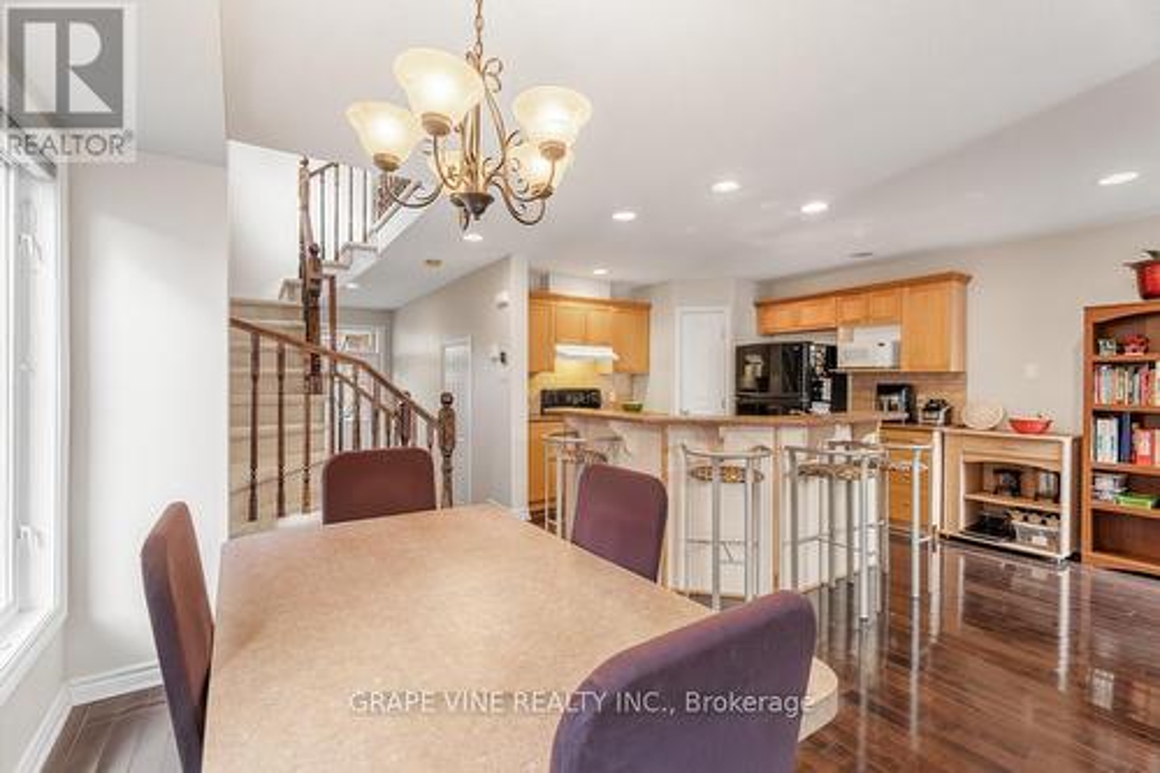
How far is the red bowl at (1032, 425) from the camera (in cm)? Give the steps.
Edge pixels: (1008, 425), (1051, 425)
Physical size ≈ 32.5 cm
Apparent size = 1051 − 1008 = 43 px
Focal length ≈ 540 px
Distance from the camera = focal length × physical size ÷ apparent size = 540 × 32.5 ÷ 43 = 408.1 cm
